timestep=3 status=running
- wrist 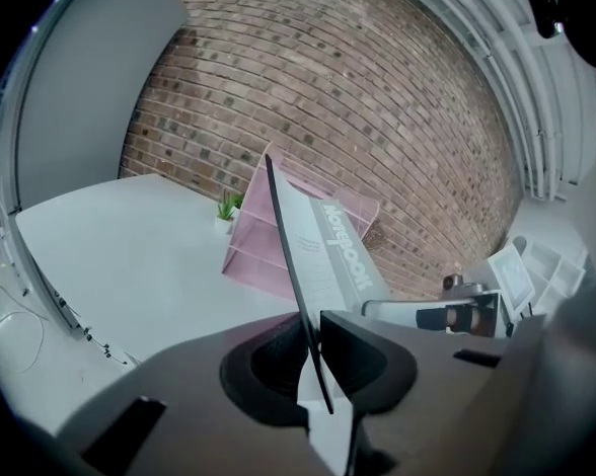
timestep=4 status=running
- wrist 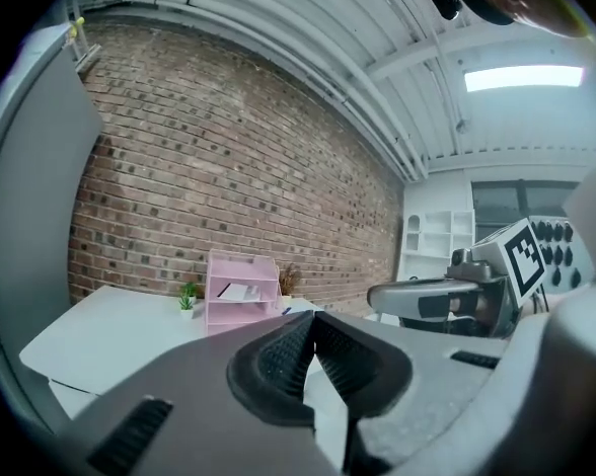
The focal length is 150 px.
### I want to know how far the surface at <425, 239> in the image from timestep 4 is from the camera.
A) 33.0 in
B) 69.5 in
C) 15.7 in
B

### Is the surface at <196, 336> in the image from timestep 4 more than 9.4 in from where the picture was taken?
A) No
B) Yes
B

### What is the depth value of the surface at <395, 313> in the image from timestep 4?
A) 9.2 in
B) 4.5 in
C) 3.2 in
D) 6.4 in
B

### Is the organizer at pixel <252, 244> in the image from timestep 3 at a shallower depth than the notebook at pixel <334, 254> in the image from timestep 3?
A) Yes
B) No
B

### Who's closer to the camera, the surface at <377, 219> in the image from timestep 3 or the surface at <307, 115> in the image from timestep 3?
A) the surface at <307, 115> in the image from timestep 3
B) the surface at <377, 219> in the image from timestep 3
A

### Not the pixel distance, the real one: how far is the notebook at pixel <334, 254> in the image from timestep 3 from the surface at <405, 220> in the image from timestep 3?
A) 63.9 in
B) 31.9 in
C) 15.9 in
B

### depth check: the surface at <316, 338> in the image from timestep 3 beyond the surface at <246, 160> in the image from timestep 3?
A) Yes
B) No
B

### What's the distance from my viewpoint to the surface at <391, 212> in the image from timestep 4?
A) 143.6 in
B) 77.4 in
B

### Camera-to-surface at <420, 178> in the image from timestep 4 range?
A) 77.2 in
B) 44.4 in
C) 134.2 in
A

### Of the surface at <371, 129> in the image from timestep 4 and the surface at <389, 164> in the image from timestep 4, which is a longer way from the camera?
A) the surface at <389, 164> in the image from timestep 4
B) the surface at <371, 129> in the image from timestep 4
A

